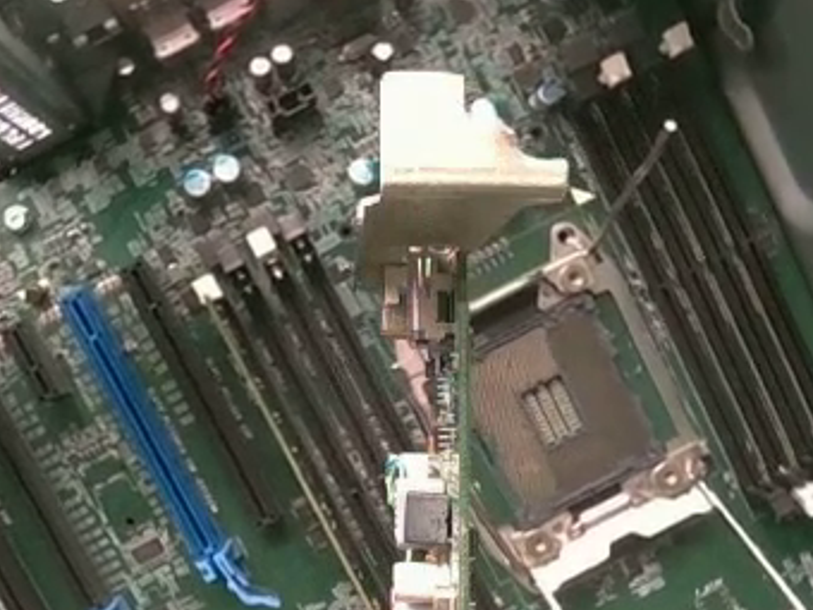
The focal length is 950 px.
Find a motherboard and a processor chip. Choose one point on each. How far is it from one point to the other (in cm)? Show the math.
Motherboard: at (99, 422), depth ~ 29.7 cm
Processor chip: at (565, 429), depth ~ 30.0 cm
Gap in the image plane ~ 14.7 cm
Depth gap = 30.0 - 29.7 = 0.3 cm
Straight-line distance = sqrt(gap in the image plane**2 + depth gap**2) = sqrt(14.7**2 + 0.3**2) = 14.7 cm
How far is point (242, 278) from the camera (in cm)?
28.0
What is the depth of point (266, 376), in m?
0.294
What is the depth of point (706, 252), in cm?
29.4
